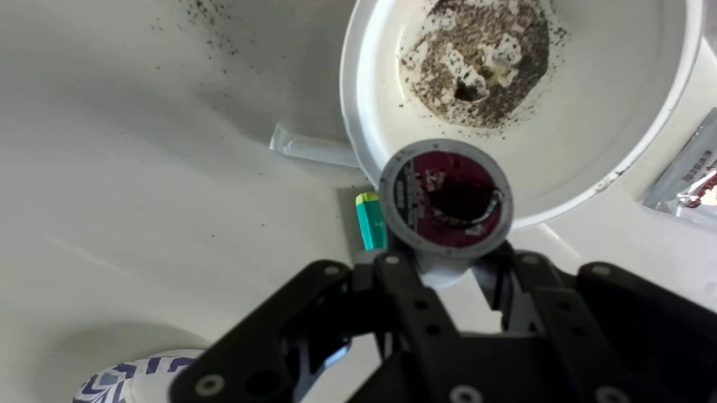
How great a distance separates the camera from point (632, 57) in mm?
194

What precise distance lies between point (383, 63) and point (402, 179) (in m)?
0.077

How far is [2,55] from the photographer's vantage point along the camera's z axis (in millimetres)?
197

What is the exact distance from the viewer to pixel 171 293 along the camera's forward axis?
0.282m

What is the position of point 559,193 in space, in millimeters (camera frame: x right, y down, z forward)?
(103, -5, 214)

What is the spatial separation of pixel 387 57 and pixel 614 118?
0.384 feet

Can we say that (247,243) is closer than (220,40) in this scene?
No

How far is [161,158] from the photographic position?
232 millimetres

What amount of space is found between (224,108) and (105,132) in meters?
0.065

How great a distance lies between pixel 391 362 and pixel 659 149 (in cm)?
26.2

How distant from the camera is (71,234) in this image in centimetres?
25.1

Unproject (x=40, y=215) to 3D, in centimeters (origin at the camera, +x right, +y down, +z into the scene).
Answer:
(-18.9, 0.8, 24.2)

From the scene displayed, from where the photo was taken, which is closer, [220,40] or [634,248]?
[220,40]

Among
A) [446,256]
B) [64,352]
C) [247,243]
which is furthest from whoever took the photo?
[64,352]

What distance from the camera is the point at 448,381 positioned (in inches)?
2.84

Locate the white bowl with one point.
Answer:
(358, 106)

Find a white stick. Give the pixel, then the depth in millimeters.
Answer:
[316, 148], 232 millimeters

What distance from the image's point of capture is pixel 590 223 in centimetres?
28.7

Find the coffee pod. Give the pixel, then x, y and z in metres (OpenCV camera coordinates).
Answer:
[446,198], at (0.031, -0.001, 0.148)

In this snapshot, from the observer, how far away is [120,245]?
0.258 metres
